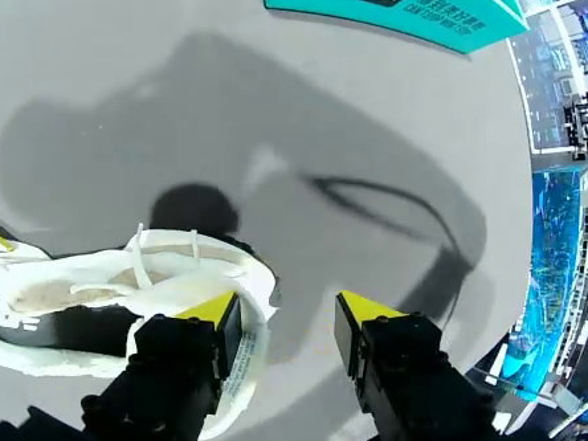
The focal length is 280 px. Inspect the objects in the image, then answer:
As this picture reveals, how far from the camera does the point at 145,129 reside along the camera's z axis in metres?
0.203

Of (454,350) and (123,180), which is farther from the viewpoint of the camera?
(454,350)

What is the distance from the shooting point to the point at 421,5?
222 millimetres

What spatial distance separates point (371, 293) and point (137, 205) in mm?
258

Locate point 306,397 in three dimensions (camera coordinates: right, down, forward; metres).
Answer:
(0.016, 0.215, 0.289)

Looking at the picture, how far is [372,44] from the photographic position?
28.0cm

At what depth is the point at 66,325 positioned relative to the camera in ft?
0.602

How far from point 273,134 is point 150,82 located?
0.402ft

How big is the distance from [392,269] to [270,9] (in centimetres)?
32.0

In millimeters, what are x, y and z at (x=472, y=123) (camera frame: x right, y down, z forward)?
(288, -147, 365)

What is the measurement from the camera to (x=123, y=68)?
18.7 centimetres

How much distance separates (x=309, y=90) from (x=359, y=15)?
12.0cm

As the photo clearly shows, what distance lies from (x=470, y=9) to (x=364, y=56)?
0.516 feet

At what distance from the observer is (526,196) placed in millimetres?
474

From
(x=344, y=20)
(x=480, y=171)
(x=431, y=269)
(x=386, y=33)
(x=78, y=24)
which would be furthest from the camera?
(x=480, y=171)

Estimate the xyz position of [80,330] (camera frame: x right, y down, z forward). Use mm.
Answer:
(-194, 108, 189)

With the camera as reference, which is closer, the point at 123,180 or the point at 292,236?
the point at 123,180

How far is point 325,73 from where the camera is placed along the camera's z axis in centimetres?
26.0

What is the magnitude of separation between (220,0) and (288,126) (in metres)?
0.152

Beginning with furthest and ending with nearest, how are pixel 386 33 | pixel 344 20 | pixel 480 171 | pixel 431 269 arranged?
pixel 480 171
pixel 431 269
pixel 386 33
pixel 344 20

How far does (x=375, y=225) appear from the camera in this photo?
29.9cm

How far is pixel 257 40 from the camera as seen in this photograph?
9.03 inches
